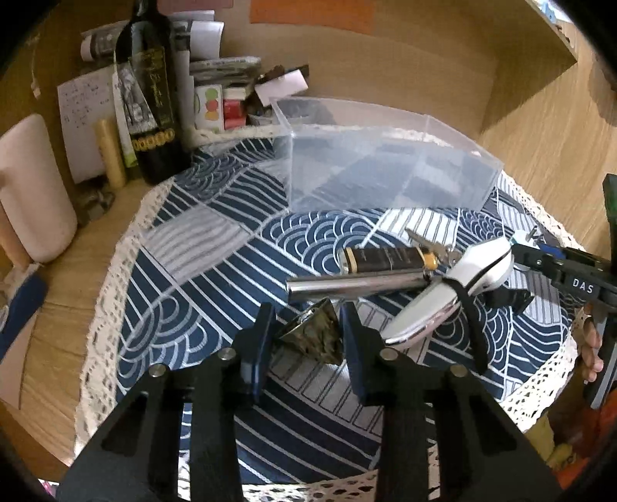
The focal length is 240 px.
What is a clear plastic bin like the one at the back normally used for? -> Storing things
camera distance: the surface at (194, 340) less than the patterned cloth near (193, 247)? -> yep
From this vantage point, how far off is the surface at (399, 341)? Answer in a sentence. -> The depth is 0.112 m.
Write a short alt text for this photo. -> A black gripper reaches toward small items on a blue and white patterned cloth with lace edging.
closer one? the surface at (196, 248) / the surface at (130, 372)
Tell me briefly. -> The surface at (130, 372), it seems.
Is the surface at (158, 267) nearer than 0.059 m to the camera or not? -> nope
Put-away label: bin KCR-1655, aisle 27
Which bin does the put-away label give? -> The label gives bin KCR-1655.
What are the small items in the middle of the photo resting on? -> A blue and white patterned cloth
